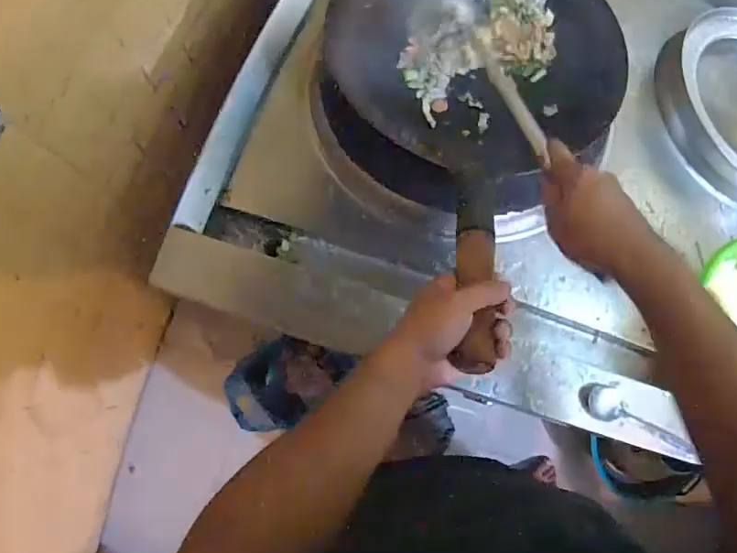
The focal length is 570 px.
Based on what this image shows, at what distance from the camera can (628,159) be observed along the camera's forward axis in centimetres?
72.2

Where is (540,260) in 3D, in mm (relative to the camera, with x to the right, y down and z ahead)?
(214, -23, 689)

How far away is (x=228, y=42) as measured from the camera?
3.475 ft

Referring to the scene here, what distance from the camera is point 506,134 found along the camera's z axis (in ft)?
2.206

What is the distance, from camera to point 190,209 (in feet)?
2.174

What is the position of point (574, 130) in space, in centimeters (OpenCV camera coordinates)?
(23.9, -17.8, 62.6)

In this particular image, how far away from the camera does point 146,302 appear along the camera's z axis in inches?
45.51

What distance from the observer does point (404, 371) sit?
17.62 inches

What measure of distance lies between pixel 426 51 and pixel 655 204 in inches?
14.23

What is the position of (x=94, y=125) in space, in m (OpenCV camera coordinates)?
(-0.421, -0.242, 0.782)

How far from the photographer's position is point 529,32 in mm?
666

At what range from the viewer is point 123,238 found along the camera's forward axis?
0.958m

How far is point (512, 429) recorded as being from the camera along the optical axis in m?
1.354
